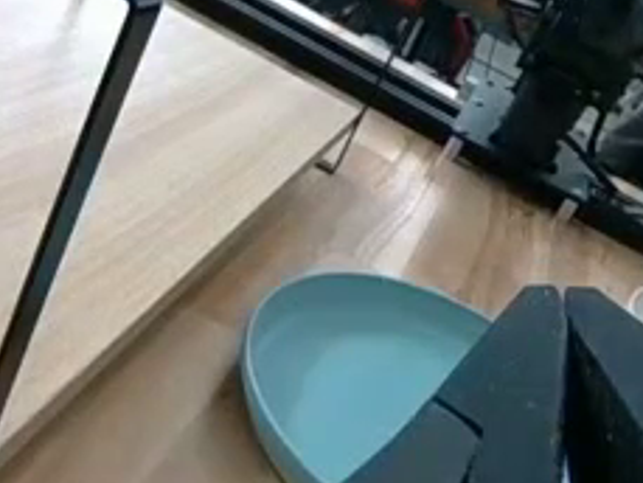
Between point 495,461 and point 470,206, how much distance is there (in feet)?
2.04

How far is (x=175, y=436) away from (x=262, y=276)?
0.13 meters

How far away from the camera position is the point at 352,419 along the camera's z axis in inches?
16.05

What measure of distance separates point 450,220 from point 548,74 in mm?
176

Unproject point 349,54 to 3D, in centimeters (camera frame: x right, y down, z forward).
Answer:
(2.7, -16.7, 81.5)

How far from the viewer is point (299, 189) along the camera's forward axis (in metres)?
0.58

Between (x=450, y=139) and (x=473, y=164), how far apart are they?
0.03 metres

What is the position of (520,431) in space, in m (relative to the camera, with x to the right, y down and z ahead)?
(0.015, 0.014, 0.069)

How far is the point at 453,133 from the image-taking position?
757 mm

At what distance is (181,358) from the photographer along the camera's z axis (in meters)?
0.40

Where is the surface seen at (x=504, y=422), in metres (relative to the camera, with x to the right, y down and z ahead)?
(0.014, 0.014, 0.070)

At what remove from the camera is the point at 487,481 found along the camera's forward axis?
0.06 metres

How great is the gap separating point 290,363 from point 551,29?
0.39 metres

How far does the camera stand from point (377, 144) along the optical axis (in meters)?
0.69

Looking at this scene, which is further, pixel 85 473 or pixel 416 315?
pixel 416 315

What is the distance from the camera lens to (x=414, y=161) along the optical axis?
70.1 centimetres

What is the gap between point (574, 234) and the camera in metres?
0.72

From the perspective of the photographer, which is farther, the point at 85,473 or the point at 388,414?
the point at 388,414

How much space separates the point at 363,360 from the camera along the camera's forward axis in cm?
44.8
